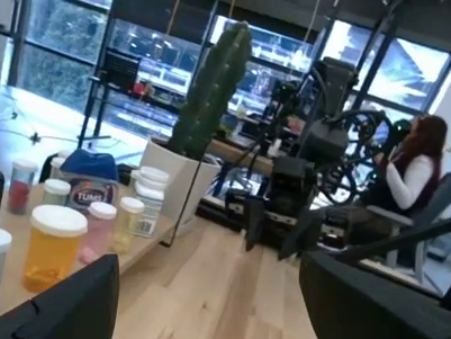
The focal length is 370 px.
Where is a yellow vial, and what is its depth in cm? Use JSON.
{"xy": [59, 224], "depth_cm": 29.5}
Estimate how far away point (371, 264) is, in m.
0.776
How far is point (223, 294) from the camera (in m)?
0.500
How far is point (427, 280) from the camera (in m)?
0.760
